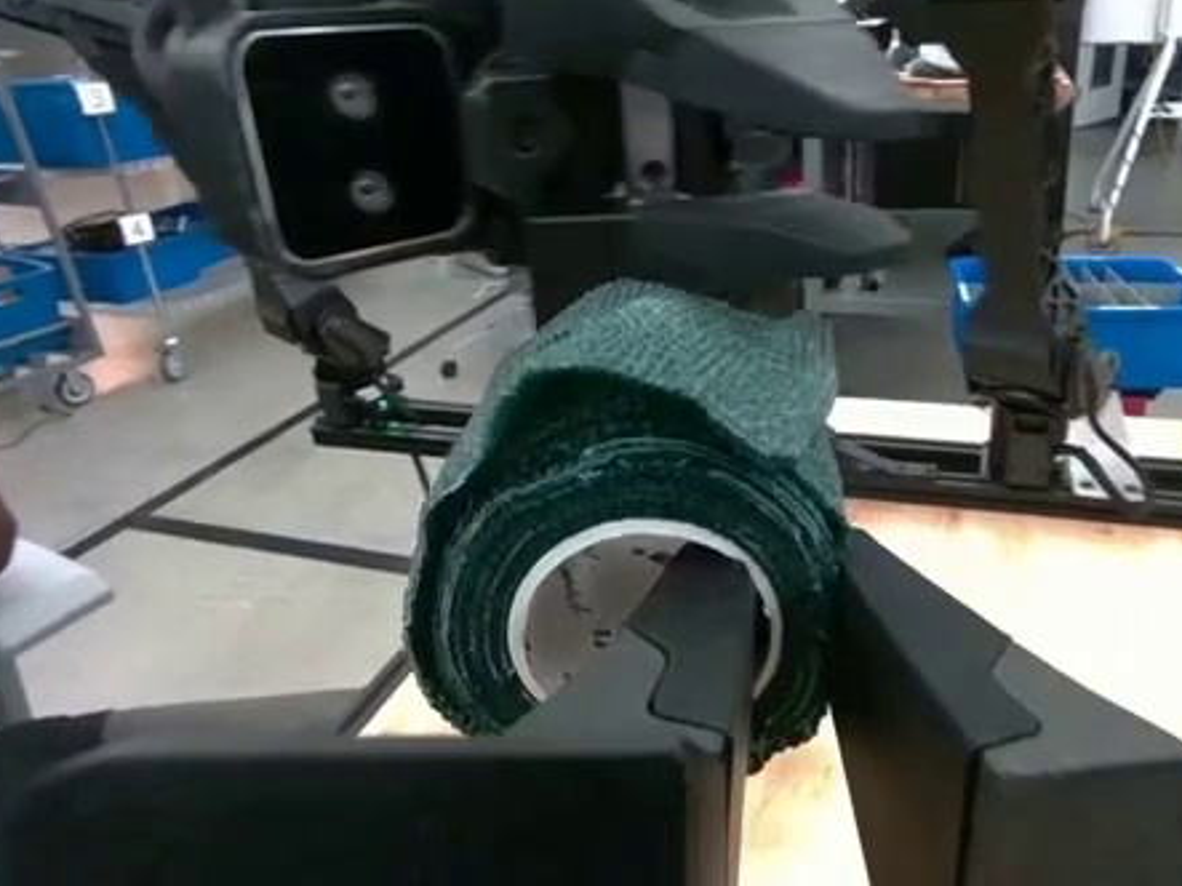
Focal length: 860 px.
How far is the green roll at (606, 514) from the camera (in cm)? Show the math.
Real size ≈ 4.4 cm
Edge pixels: (432, 491), (842, 546)
Apparent size = sqrt((842 - 432)^2 + (546 - 491)^2) = 414 px
Distance from the camera = focal length * real size / apparent size = 860 * 4.4 / 414 = 9.1 cm
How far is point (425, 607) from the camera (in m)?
0.090
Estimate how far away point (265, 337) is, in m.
3.643
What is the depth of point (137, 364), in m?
3.269
